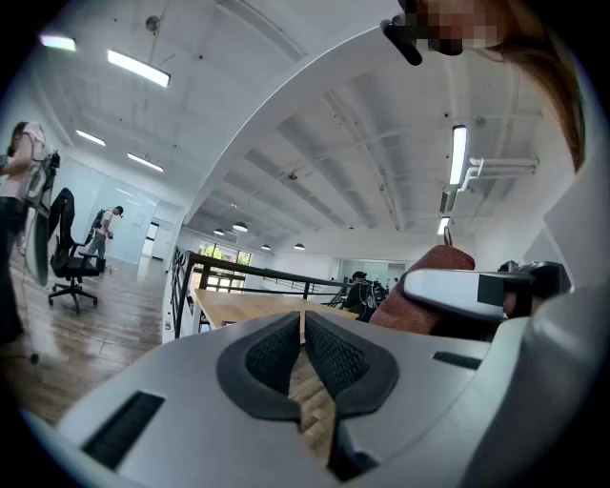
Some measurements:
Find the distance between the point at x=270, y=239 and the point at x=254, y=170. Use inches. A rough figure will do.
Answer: 199 in
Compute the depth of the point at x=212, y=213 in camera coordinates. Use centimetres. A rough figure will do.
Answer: About 698 cm from the camera.
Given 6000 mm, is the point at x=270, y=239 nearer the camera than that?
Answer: No.
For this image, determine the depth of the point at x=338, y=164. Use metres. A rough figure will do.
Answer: 3.23 m from the camera.
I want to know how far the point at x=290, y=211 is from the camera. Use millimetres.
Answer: 6227 mm or so.
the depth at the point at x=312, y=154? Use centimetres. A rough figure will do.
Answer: 307 cm, roughly.
